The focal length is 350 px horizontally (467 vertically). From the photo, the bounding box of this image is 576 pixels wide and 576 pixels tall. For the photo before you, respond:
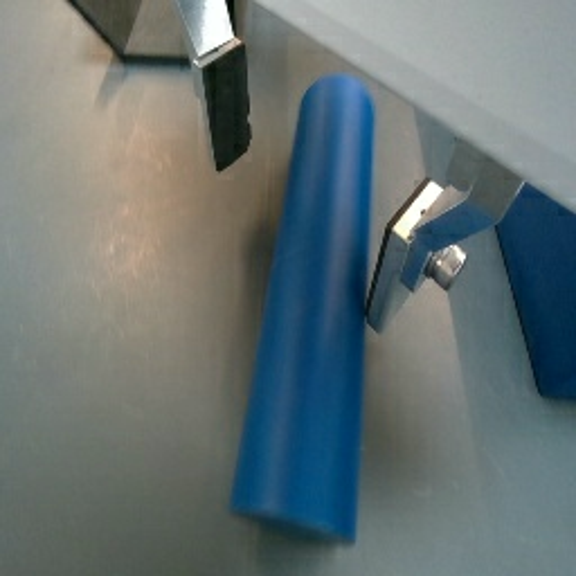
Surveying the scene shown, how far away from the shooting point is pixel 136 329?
0.520 feet

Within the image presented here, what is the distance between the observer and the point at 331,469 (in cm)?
10.5

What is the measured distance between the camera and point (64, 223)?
0.182 metres

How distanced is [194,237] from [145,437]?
7.7 centimetres

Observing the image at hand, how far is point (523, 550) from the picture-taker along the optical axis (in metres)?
0.125

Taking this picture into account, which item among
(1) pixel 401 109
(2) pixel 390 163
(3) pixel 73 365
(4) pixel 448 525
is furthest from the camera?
(1) pixel 401 109

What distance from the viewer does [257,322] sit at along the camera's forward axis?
0.528 ft

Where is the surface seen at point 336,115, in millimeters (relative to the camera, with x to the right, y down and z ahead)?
(25, -59, 159)

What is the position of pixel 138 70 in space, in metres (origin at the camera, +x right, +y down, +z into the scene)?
(-0.097, -0.110, 0.236)

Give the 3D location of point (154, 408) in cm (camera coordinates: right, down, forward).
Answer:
(-5.3, 3.7, 14.4)

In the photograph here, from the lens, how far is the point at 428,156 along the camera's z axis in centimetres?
20.6

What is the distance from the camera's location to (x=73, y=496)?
130 millimetres

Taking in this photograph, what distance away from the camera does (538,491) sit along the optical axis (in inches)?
5.23

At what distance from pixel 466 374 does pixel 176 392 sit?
0.409 feet

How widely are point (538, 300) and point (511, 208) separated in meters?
0.040

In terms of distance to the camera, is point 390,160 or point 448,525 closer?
point 448,525

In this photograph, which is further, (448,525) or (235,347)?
(235,347)

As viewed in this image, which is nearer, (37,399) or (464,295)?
(37,399)

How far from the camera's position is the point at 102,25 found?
0.729ft

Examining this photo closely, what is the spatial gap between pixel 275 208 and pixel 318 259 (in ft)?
0.220

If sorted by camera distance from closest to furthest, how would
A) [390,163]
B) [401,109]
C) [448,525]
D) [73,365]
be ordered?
[448,525]
[73,365]
[390,163]
[401,109]

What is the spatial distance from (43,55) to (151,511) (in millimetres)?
245

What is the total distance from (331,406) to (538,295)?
10.7cm
